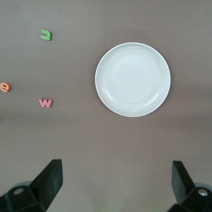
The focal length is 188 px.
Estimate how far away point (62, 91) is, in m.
0.530
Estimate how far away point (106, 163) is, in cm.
58.3
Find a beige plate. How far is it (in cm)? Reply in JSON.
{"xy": [132, 79], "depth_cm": 51.1}
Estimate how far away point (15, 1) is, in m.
0.473
